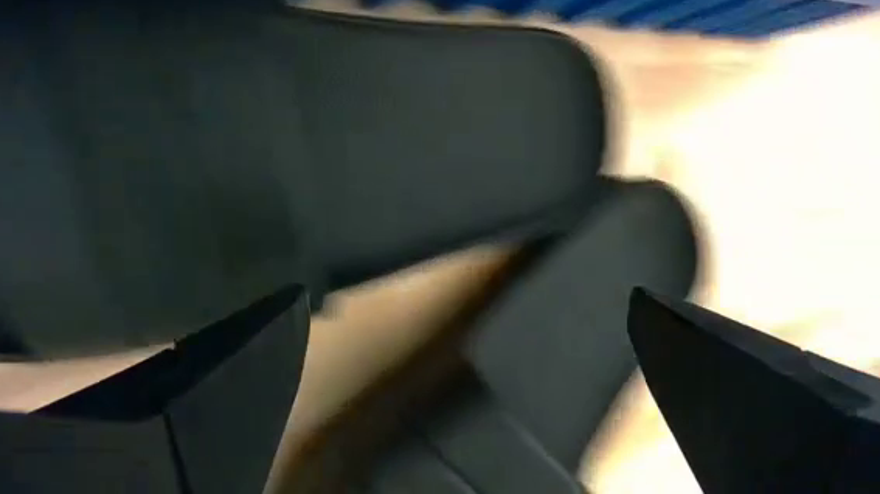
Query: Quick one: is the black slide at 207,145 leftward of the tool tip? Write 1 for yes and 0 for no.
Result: 1
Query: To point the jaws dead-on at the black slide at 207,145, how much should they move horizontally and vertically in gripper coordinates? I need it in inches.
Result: It's 2.8in to the left and 1.1in up.
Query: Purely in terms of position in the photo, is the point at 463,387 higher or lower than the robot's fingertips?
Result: The point at 463,387 is lower in the photo.
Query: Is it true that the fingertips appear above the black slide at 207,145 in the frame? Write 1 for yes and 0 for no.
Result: 0.
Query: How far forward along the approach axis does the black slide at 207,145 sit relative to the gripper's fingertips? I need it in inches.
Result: 1.6in from the fingertips.
